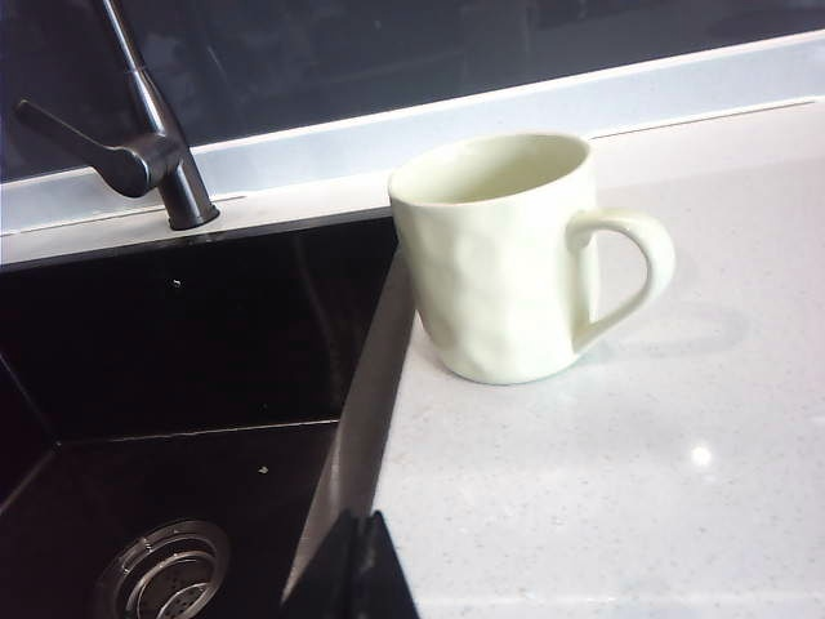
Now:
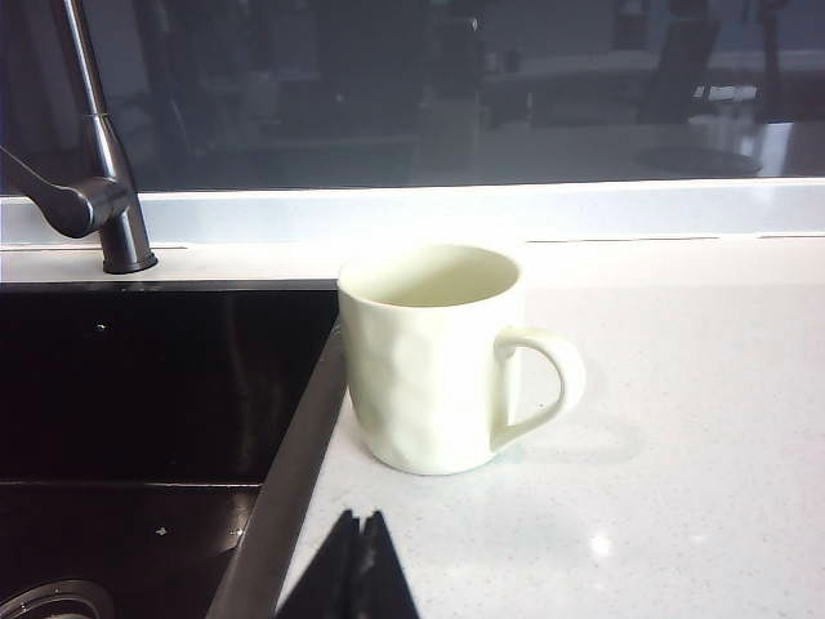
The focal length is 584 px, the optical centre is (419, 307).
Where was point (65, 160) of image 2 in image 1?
[117, 125]
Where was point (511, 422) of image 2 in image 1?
[593, 318]
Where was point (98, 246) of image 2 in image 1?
[162, 207]
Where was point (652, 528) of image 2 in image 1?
[766, 413]
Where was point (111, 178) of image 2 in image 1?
[160, 133]
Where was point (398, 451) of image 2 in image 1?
[475, 363]
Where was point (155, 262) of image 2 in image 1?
[217, 214]
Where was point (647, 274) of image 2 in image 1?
[735, 151]
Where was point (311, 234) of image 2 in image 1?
[364, 164]
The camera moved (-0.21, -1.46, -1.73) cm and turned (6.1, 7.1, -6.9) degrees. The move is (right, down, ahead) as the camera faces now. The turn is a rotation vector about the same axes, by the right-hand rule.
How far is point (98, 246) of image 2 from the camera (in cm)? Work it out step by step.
Same point in image 1: (162, 207)
Lens distortion: small
With the camera's turn undone = (162, 207) rotated by (-6.1, -7.1, 6.9) degrees = (86, 230)
Parallax in y = 230 - 246 = -16 px
Pixels from centre = 230 - 307 = -77 px
Depth = (focal length · move down - pixels from centre · move ahead) / parallax = (584 · (-1.46) - (-77) · (-1.73)) / (-16) = (-852.64 - 133.21) / (-16) = -985.85 / (-16) = 61.6 cm
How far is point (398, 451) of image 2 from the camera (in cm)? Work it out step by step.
Same point in image 1: (475, 363)
Lens distortion: small
With the camera's turn undone = (475, 363) rotated by (-6.1, -7.1, 6.9) degrees = (392, 428)
Parallax in y = 428 - 451 = -23 px
Pixels from centre = 428 - 307 = 121 px
Depth = (focal length · move down - pixels from centre · move ahead) / parallax = (584 · (-1.46) - 121 · (-1.73)) / (-23) = (-852.64 - (-209.33)) / (-23) = -643.31 / (-23) = 28.0 cm
